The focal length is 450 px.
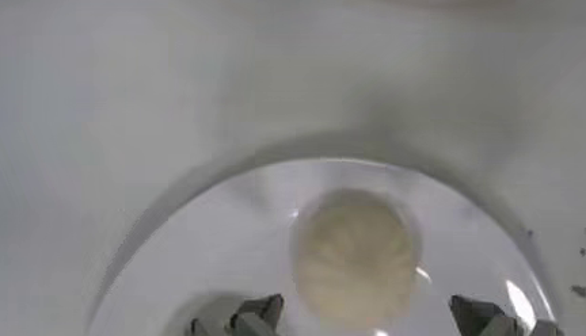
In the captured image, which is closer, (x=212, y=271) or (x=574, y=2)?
(x=212, y=271)

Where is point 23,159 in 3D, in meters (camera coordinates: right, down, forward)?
(-0.174, -0.005, 0.313)

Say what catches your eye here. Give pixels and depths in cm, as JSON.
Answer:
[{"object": "baozi", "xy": [356, 259], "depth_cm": 30.0}, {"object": "plate", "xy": [220, 241], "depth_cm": 29.7}]

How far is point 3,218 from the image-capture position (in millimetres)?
307

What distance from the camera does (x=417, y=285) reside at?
0.299 meters

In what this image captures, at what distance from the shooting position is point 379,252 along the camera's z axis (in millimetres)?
300

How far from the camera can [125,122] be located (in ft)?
1.042

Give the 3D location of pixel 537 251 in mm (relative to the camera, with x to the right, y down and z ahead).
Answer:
(182, 62, 307)

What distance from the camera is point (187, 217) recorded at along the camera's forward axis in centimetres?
29.1

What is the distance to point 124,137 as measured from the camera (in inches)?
12.45

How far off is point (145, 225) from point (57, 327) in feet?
0.276

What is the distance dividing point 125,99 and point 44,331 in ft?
0.523

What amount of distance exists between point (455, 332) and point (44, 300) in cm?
27.5

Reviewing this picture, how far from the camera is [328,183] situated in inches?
11.75

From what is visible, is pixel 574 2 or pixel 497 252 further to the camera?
pixel 574 2

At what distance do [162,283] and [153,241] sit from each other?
28 mm

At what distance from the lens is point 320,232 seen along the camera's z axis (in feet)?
0.987

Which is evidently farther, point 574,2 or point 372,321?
point 574,2
